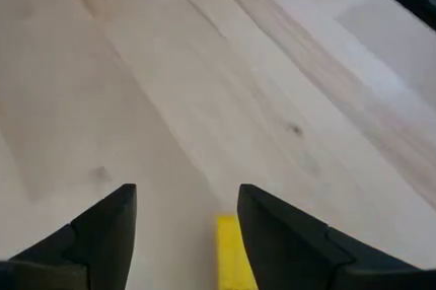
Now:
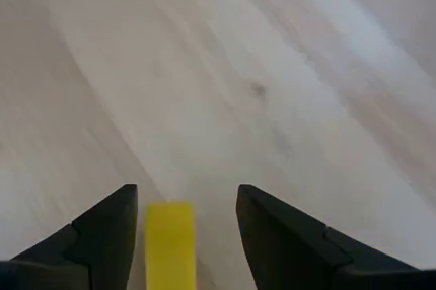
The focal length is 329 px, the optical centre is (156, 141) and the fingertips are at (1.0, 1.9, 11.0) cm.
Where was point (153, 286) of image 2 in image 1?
[223, 270]
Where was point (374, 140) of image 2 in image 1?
[392, 166]
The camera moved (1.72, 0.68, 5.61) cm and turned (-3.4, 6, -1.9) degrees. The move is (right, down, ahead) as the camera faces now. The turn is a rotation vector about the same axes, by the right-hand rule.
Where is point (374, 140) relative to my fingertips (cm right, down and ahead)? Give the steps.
Match in image 1: (392, 166)
Lens distortion: small
Without the rotation = (392, 166) rotated by (3.4, -6, 1.9) degrees = (342, 152)
Disparity in x = 342 − 374 = -32 px
Pixels from centre = 342 − 156 = 186 px
Depth = (focal length × move right − pixels from centre × move ahead) / disparity = (329 × 1.72 − 186 × 5.61) / (-32) = (565.88 − 1043.46) / (-32) = -477.58 / (-32) = 14.9 cm
Right of the camera = (x − centre x) × depth / focal length = (374 − 156) × 14.9 / 329 = 9.9 cm
Down from the camera = (y − centre y) × depth / focal length = (140 − 141) × 14.9 / 329 = 0.0 cm
Offset = (right, down, depth) − fingertips = (9.9, 0.0, 14.9) − (1.0, 1.9, 11.0) = (8.9, -1.9, 3.9) cm
Would the fingertips close on that exact spot? no
